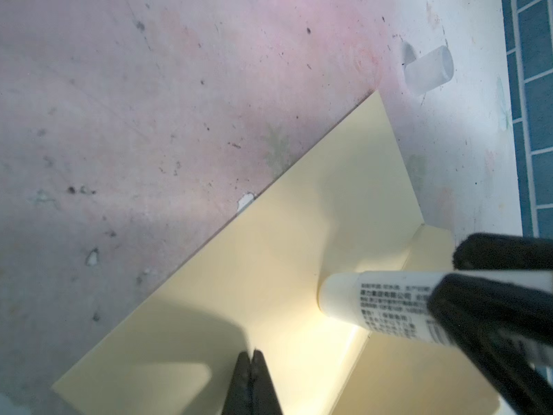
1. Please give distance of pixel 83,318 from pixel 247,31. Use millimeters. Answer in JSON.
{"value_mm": 131}
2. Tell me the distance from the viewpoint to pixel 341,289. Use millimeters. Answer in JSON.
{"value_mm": 115}
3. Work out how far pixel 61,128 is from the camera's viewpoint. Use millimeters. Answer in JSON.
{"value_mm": 66}
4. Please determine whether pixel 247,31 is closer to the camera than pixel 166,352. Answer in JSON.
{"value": false}
